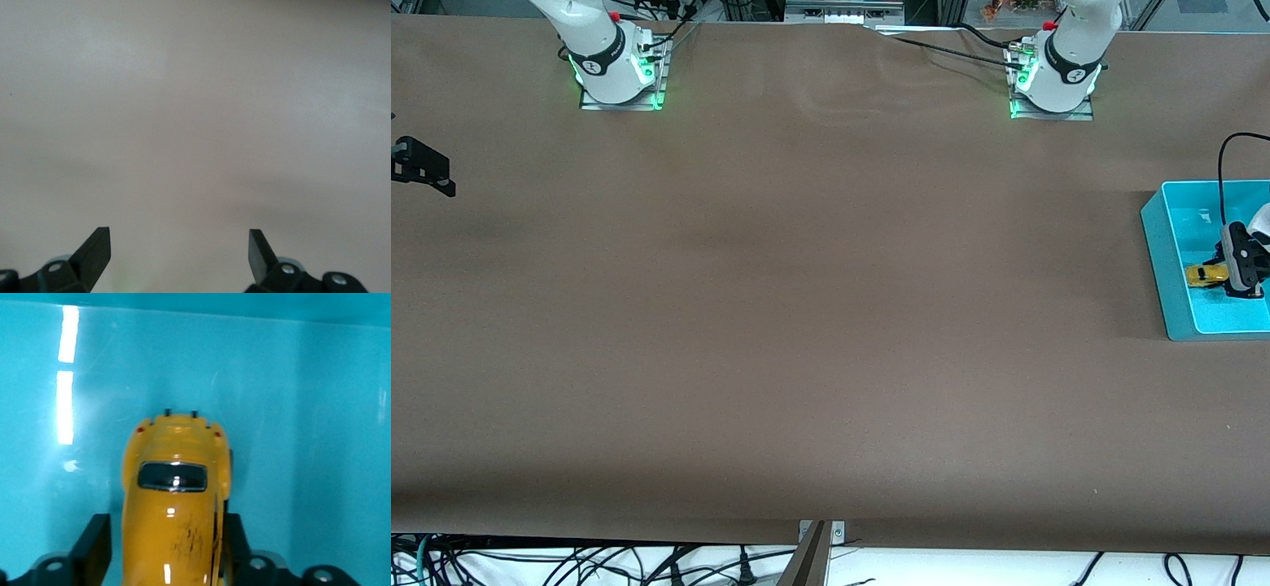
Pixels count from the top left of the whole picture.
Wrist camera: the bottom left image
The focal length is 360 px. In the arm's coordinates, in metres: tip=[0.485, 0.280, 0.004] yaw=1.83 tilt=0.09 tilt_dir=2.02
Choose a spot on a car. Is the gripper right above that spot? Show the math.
Car: at (172, 495)
Where the gripper would land: (166, 531)
Gap right in the image ≈ 0.002 m
Gap up in the image ≈ 0.026 m
Image right, in the arm's axes = (cos(yaw), sin(yaw)) = (cos(1.83), sin(1.83)) = (-0.256, 0.967)
Image up, in the arm's axes = (-sin(yaw), cos(yaw)) = (-0.967, -0.256)
Move = gap right · image right + gap up · image up = 0.002 · (-0.256, 0.967) + 0.026 · (-0.967, -0.256) = (-0.026, -0.005) m
Target = tip + move = (0.485, 0.280) + (-0.026, -0.005) = (0.459, 0.275) m
Distance to move = √((-0.026)² + (-0.005)²) = 0.026 m
Lined up (within 0.02 m)? 0.026 ≥ 0.02, so no
